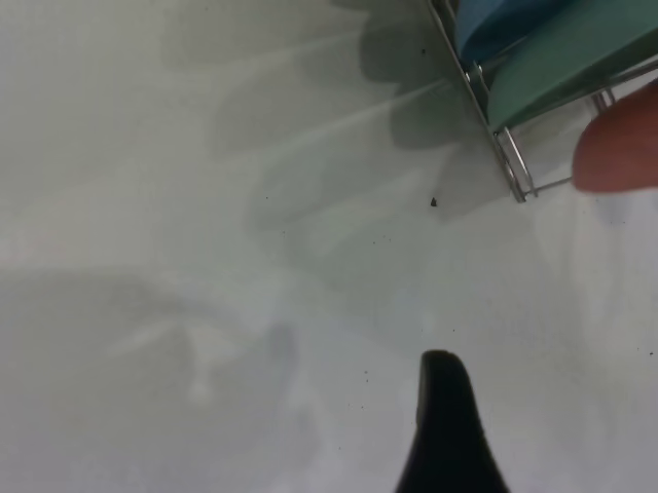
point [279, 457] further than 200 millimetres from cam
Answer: Yes
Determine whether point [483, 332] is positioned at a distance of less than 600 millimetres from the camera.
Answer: Yes
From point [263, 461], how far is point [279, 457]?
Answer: 7 millimetres
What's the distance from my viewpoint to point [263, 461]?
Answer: 270 millimetres
